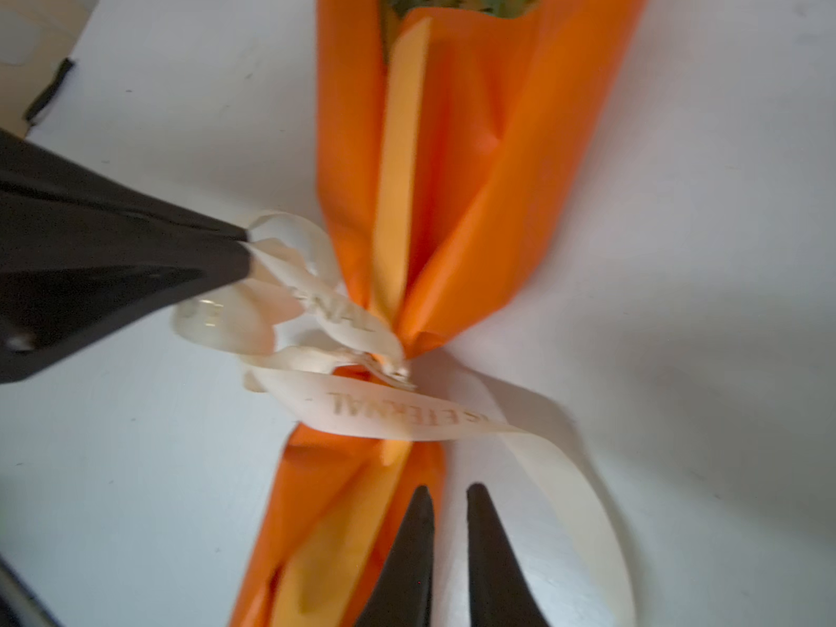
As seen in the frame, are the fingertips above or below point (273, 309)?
below

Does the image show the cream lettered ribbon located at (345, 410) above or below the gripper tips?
above

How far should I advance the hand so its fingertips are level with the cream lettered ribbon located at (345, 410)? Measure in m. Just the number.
0.05

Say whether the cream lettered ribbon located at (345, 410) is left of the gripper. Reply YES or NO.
YES

